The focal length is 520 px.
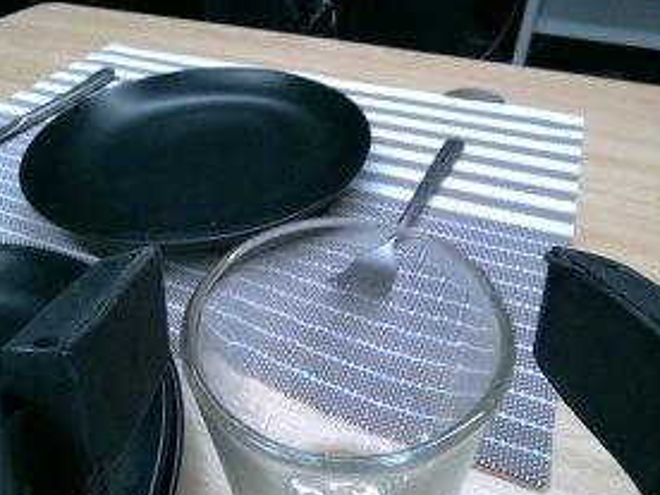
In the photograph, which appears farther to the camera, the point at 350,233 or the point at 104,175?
the point at 104,175

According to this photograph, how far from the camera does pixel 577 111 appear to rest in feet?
1.320

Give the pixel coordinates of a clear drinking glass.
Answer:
[347,379]

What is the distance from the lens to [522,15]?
1.757 metres

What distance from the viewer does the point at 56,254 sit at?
0.729 feet

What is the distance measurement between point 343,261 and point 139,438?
9.4cm

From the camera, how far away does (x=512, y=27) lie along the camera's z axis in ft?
5.907

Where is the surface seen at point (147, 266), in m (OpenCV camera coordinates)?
(-0.031, 0.003, 0.088)

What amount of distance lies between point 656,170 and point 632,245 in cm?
8.6

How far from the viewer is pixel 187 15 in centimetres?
144.1

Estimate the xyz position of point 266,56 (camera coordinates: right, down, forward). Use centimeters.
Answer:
(-6.0, -18.1, 49.3)

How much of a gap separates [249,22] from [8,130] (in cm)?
132.2

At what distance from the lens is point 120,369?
7.7 cm

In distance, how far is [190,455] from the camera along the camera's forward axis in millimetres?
192

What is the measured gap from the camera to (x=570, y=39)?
6.252ft

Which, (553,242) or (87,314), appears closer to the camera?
(87,314)

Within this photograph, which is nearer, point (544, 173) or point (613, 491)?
point (613, 491)

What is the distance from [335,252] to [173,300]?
0.145 metres
